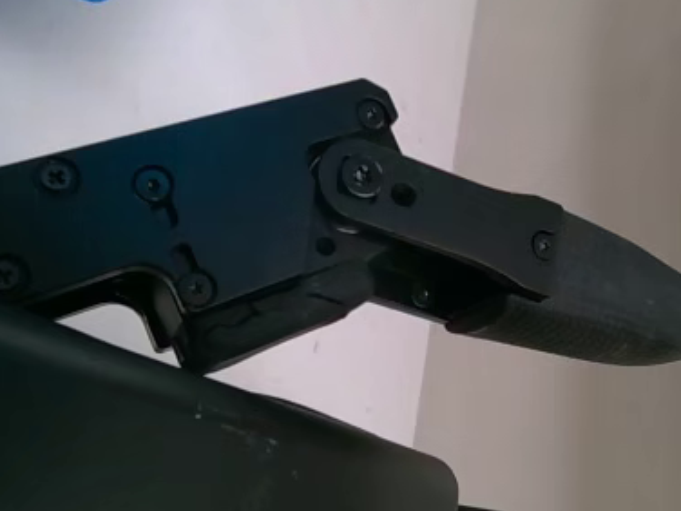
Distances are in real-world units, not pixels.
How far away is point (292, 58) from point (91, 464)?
33.7 cm

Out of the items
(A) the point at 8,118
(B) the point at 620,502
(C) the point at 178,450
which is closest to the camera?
(C) the point at 178,450

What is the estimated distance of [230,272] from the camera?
0.08m

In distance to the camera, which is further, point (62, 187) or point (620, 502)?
point (620, 502)

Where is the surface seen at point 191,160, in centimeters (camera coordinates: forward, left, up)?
(8.2, 1.6, 1.1)

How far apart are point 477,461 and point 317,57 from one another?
10.97 inches

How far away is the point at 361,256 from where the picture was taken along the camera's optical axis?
89 mm

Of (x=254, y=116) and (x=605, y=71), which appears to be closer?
(x=254, y=116)

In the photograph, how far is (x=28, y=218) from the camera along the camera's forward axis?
0.07 metres

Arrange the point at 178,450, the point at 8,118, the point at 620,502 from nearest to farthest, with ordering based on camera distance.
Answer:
the point at 178,450 → the point at 8,118 → the point at 620,502

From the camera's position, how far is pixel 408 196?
0.297ft

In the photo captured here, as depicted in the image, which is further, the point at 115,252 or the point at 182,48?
the point at 182,48

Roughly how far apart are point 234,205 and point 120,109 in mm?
210

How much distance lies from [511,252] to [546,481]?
40.1 centimetres

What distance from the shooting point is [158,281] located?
79 millimetres

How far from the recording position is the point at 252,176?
8.4 centimetres

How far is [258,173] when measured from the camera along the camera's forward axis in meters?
0.09

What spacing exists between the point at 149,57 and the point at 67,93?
43 millimetres

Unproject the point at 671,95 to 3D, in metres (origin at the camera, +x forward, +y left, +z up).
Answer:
(0.516, -0.248, 0.121)

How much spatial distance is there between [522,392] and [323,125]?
1.376ft

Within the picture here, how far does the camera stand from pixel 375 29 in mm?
462

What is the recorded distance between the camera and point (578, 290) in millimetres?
94

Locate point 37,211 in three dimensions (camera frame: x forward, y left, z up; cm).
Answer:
(7.5, 3.0, 0.4)
